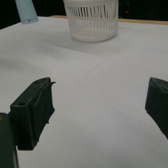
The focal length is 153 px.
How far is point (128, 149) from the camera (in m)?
0.15
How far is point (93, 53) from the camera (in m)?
0.32
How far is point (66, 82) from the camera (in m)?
0.25
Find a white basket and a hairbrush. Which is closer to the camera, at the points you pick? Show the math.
White basket: pixel (92, 21), depth ~ 32.7 cm
Hairbrush: pixel (26, 10), depth ~ 24.9 cm
Comparison: 24.9 < 32.7
Closer: hairbrush
